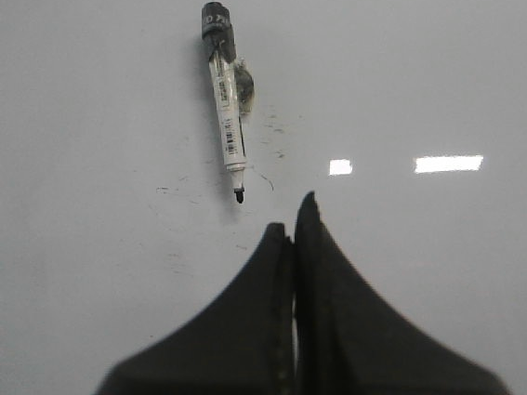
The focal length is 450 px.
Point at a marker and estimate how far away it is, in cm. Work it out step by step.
Position in the image: (234, 95)
Opposite edges: (217, 2), (245, 165)
Apparent size = √((245 - 217)² + (165 - 2)²) = 165 px
True size ≈ 11.3 cm
Depth = focal length × true size / apparent size = 450 × 11.3 / 165 = 30.8 cm
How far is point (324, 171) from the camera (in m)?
0.327
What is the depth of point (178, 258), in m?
0.317
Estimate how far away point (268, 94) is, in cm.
33.5
